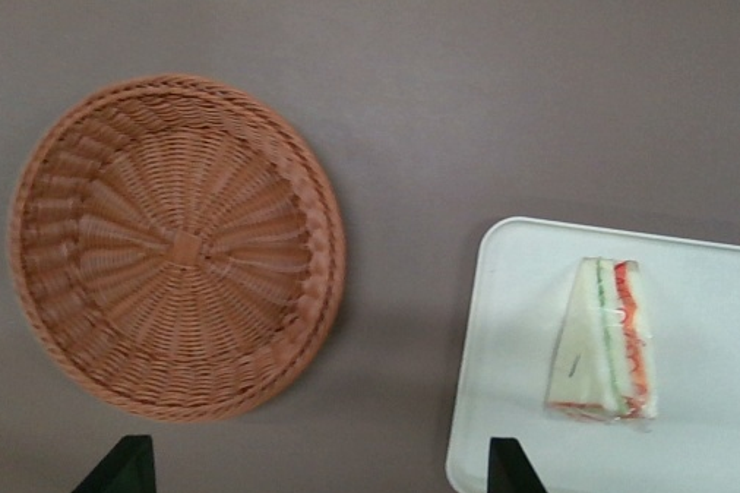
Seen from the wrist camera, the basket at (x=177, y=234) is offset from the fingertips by 15.8cm left.
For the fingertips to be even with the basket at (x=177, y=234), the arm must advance 35.7cm.
